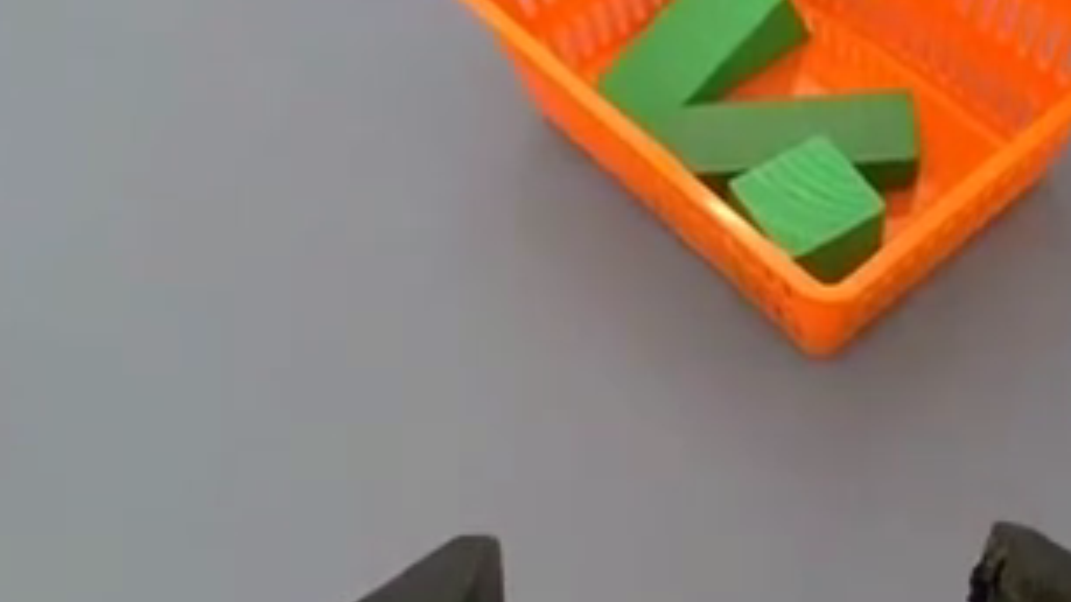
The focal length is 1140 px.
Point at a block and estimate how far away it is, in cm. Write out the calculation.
Position in the image: (722, 29)
Opposite edges: (663, 12), (737, 82)
Span in the image = sqrt((737 - 663)^2 + (82 - 12)^2) = 102 px
Physical span ≈ 3.1 cm
Depth = focal length * physical span / span in the image = 1140 * 3.1 / 102 = 34.6 cm
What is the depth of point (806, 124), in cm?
31.6
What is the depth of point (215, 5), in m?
0.395
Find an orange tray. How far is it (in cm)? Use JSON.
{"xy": [957, 15], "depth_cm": 31.1}
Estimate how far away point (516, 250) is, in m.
0.334
